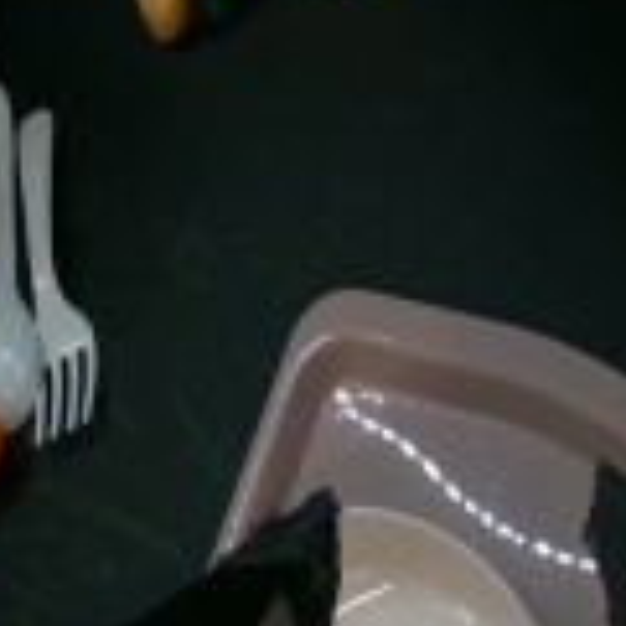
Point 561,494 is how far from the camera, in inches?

9 in.

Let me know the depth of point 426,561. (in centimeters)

The depth is 22 cm.

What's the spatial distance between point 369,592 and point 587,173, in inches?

The distance is about 5 in.

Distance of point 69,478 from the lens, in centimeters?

About 29 cm.

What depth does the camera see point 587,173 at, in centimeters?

About 27 cm.

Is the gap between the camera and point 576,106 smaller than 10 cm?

Nope.

